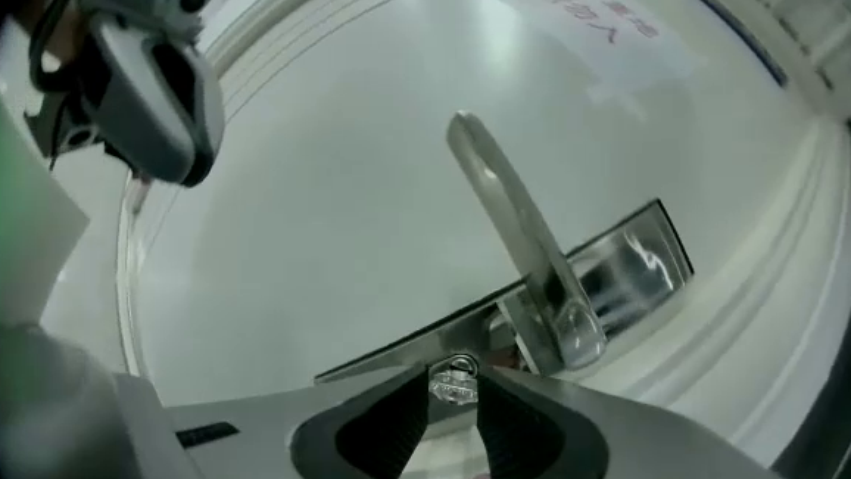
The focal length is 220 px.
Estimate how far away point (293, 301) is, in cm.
18.4
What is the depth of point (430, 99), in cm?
18.1
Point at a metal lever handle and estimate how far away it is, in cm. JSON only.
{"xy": [571, 323], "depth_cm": 8.6}
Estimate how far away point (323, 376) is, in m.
0.172
